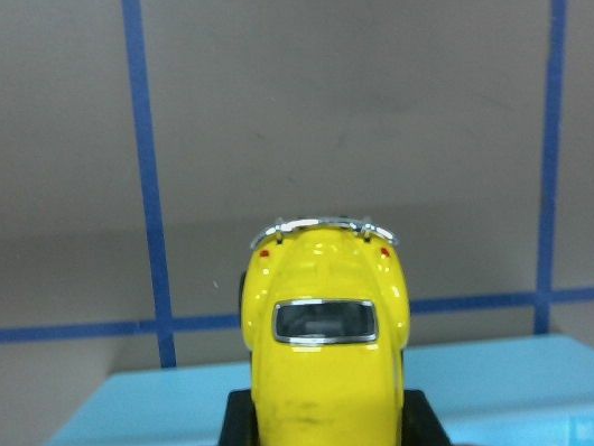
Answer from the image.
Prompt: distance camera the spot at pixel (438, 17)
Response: 0.297 meters

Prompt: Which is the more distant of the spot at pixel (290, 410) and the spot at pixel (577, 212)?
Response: the spot at pixel (577, 212)

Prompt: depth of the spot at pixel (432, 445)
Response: 0.123 meters

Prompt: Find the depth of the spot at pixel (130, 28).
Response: 0.292 meters

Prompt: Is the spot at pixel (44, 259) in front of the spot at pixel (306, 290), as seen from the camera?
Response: no

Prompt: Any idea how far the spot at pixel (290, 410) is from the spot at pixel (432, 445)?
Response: 0.035 meters

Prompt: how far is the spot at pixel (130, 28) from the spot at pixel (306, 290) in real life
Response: 0.224 meters

